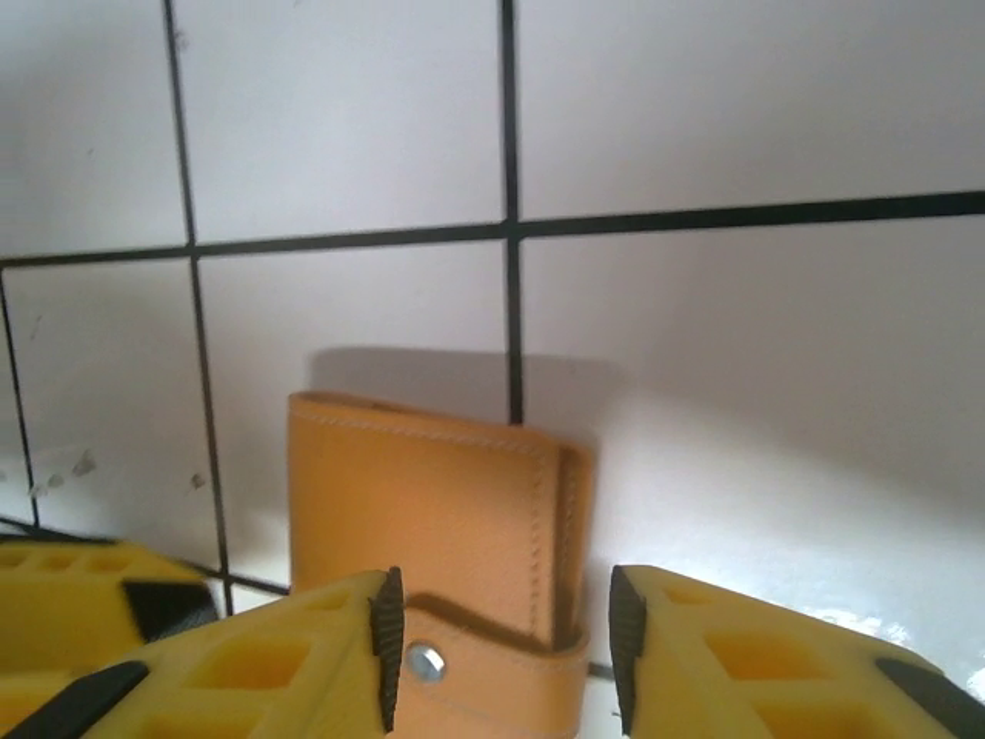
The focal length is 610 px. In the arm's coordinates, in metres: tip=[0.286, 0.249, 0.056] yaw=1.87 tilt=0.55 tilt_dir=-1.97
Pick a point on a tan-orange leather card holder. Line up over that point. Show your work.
Tan-orange leather card holder: pixel (477, 507)
Going straight down, the gripper lands at: (575, 526)
Error right in the image ≈ -0.020 m
Error up in the image ≈ 0.003 m
Image right, in the arm's axes = (cos(yaw), sin(yaw)) = (cos(1.87), sin(1.87)) = (-0.295, 0.956)
Image up, in the arm's axes = (-sin(yaw), cos(yaw)) = (-0.956, -0.295)
Move = error right · image right + error up · image up = -0.020 · (-0.295, 0.956) + 0.003 · (-0.956, -0.295) = (0.003, -0.020) m
Target = tip + move = (0.286, 0.249) + (0.003, -0.020) = (0.289, 0.229) m
Length of the move = √(0.003² + (-0.020)²) = 0.02022 m
Already lined up (within 0.02 m)? 0.02022 ≥ 0.02, so no
